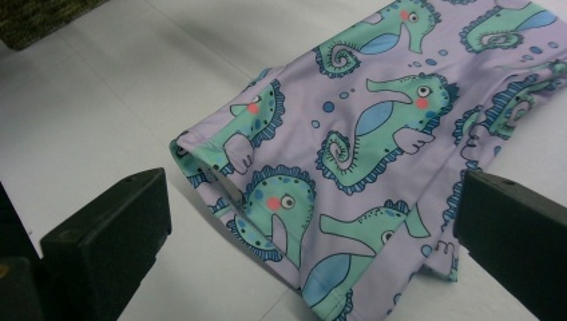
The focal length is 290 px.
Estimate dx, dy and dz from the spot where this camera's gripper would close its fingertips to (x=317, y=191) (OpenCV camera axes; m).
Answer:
(0.011, 0.012, 0.057)

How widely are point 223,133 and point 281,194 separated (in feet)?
0.167

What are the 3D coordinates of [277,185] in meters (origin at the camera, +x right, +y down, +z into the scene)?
(-0.003, 0.016, 0.182)

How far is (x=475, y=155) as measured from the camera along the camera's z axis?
16.5 centimetres

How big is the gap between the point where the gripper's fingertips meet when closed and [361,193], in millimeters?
73

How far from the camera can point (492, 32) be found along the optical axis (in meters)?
0.232

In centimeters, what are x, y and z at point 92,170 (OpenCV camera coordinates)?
(-14.6, 0.8, 22.2)

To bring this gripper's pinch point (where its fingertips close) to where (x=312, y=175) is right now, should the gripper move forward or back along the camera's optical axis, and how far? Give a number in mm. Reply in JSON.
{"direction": "forward", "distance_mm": 65}

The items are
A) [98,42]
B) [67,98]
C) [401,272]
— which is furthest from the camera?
[98,42]

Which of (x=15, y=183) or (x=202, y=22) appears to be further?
(x=202, y=22)

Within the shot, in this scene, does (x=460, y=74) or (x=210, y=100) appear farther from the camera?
(x=210, y=100)

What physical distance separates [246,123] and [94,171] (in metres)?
0.134

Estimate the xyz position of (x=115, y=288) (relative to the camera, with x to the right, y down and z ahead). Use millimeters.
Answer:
(-38, 29, 65)

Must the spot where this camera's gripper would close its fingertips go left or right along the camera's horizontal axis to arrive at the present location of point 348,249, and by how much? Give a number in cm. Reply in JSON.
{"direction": "right", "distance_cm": 2.6}

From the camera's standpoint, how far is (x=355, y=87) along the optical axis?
206mm

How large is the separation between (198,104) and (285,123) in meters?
0.090

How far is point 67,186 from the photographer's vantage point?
0.713 feet

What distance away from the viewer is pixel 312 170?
0.591 feet

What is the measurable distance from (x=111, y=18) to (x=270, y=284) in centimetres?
31.6

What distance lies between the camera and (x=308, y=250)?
0.160m

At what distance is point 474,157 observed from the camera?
6.51 inches

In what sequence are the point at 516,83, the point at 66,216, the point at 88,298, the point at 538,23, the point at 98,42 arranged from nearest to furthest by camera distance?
the point at 88,298 < the point at 516,83 < the point at 66,216 < the point at 538,23 < the point at 98,42

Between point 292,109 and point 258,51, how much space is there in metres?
0.097

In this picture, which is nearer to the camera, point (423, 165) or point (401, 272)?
point (401, 272)

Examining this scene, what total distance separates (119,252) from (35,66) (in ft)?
1.045

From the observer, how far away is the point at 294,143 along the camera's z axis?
19.2 cm

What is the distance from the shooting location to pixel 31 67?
0.926 feet
